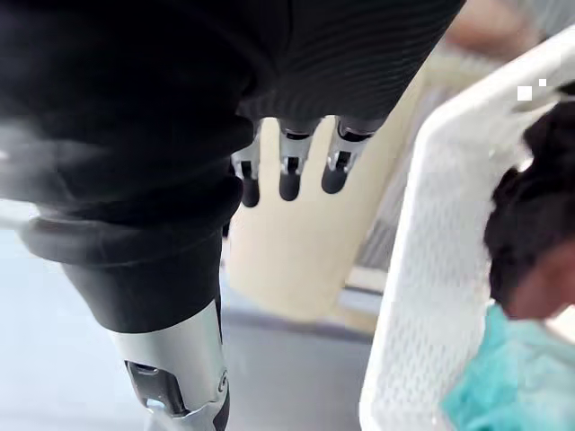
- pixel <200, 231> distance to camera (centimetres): 6.2
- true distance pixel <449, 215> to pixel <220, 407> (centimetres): 30.2
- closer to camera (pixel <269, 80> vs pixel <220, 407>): pixel <269, 80>
